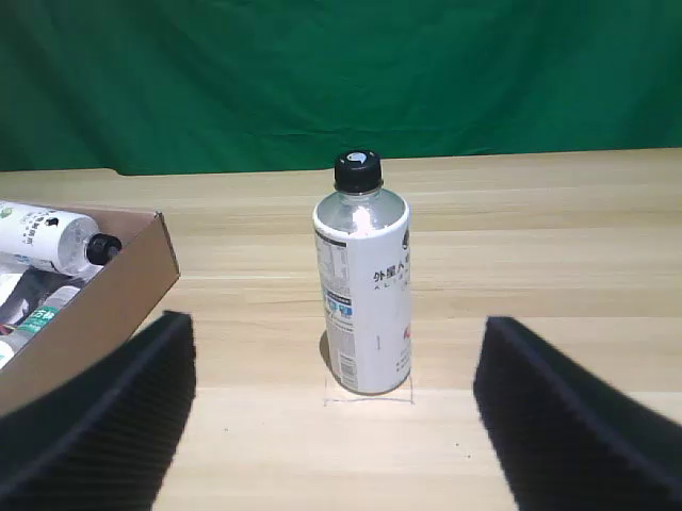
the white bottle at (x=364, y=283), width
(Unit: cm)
Maybe 6.2 cm.

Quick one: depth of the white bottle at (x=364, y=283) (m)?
About 0.345 m from the camera.

